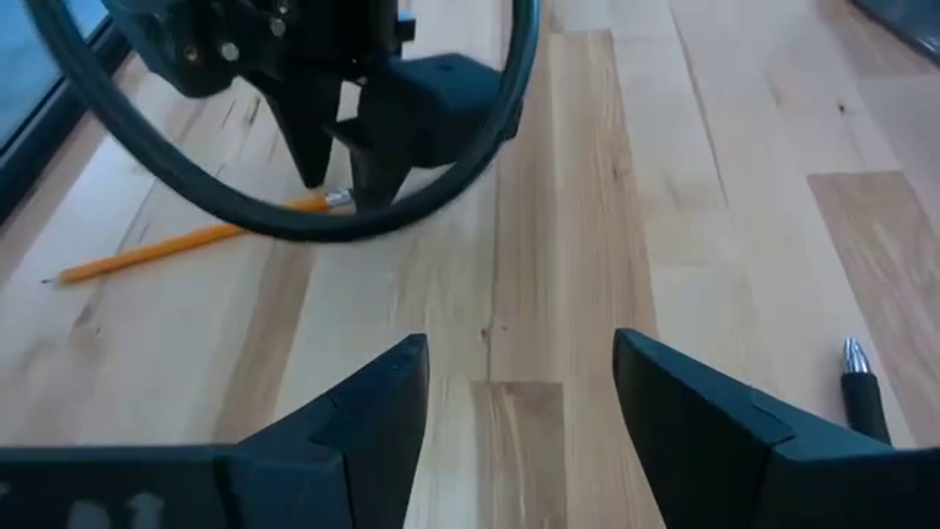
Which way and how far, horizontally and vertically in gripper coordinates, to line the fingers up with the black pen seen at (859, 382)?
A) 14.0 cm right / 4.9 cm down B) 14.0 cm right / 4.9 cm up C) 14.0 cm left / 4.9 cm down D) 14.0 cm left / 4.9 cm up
A
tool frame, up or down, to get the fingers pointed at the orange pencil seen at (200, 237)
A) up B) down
B
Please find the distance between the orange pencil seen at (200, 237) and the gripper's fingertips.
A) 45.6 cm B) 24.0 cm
B
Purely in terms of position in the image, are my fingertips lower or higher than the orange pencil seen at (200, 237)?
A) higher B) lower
B
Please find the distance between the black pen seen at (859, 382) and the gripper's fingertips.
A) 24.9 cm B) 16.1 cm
B
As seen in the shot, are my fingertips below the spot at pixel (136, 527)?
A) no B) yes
A
